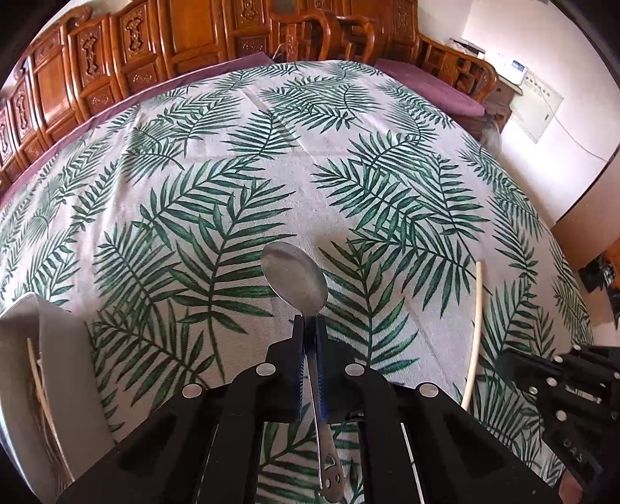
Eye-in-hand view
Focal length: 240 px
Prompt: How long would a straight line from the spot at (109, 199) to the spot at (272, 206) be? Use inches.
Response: 7.0 inches

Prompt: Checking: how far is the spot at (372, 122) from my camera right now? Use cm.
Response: 25.0 centimetres

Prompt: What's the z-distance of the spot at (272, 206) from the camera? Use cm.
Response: 17.4 centimetres

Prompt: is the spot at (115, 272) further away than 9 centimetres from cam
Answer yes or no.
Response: Yes

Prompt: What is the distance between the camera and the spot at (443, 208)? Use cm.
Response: 19.1 centimetres

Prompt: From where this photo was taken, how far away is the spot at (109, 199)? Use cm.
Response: 17.3 centimetres

